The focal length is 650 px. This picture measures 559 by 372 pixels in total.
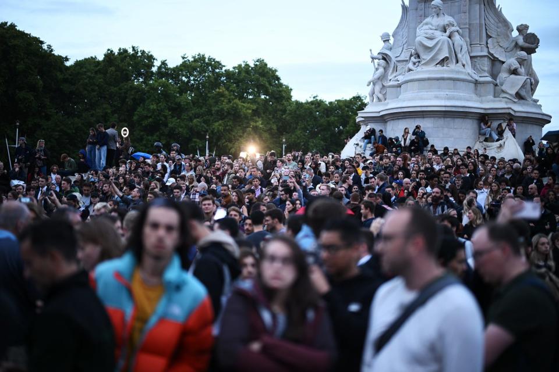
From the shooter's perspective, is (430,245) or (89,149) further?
(89,149)

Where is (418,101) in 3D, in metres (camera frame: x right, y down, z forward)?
(5.89, -3.58, 27.55)

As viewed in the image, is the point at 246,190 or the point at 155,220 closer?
the point at 155,220

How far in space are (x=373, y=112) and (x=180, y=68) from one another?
34.2 meters

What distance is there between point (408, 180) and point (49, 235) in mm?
13039

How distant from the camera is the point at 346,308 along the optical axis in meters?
4.06

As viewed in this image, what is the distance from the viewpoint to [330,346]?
3506mm

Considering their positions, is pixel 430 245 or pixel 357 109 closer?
pixel 430 245

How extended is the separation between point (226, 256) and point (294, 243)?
3.66ft

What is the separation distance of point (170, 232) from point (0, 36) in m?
40.0

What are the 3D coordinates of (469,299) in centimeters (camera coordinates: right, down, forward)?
(100, 60, 345)

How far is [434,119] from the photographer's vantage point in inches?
1085

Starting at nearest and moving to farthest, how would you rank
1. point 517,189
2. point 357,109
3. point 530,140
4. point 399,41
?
point 517,189
point 530,140
point 399,41
point 357,109

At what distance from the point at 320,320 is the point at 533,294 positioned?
1.40 metres

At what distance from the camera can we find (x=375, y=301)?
12.7 feet

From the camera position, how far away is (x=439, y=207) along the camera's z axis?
12992 mm

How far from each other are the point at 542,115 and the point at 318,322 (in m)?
28.5

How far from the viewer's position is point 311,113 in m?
74.9

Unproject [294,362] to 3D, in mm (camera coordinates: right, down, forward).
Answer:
(80, 915, 3365)

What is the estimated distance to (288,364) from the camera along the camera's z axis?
11.1 ft

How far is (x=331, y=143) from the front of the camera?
7712 centimetres

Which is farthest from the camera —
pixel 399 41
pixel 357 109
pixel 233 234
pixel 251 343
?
pixel 357 109

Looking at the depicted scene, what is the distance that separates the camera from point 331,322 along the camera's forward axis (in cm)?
389
